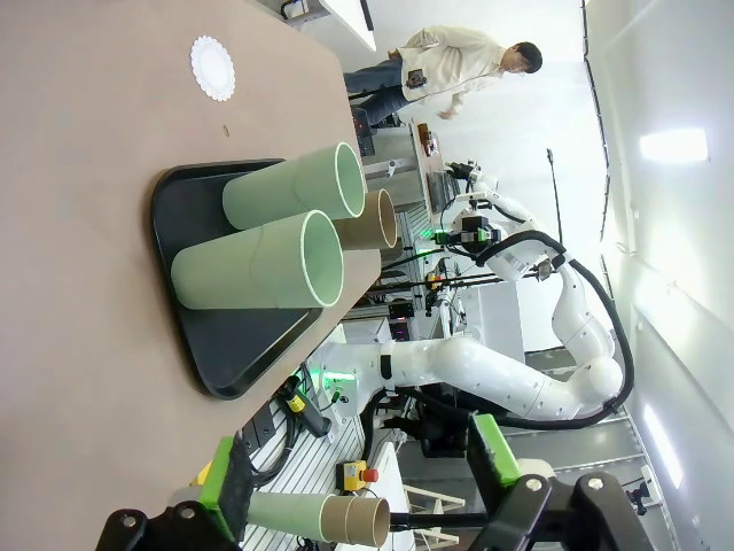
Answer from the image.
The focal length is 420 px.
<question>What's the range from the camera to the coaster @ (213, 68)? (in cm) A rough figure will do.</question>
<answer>48</answer>
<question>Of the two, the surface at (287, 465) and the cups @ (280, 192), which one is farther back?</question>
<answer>surface at (287, 465)</answer>
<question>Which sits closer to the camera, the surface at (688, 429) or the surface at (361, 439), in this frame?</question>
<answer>surface at (361, 439)</answer>
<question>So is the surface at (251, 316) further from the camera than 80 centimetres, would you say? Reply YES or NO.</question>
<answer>NO</answer>
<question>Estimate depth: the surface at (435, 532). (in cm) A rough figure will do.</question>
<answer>231</answer>
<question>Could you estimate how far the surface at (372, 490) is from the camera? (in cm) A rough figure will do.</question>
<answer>104</answer>
